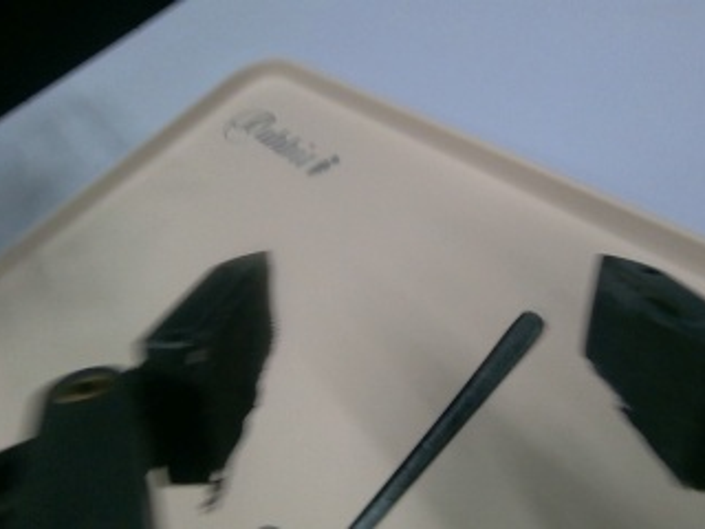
[request] Where along the depth axis is the point at [278, 362], counting from the camera? A rough figure will do. Write numbers in words.
[reply] twenty-one centimetres
[request] Tell me how far into the scene the handle at [457, 426] sits, measured from the camera. A rough figure will do. Write numbers in words.
[reply] seventeen centimetres
[request] depth from camera for the point at [280, 239]
A rough figure will do. Write numbers in words.
[reply] twenty-five centimetres
[request] Measure the handle at [457, 426] to the point at [280, 239], straight line. A rough figure will do. Write numbers in words.
[reply] thirteen centimetres
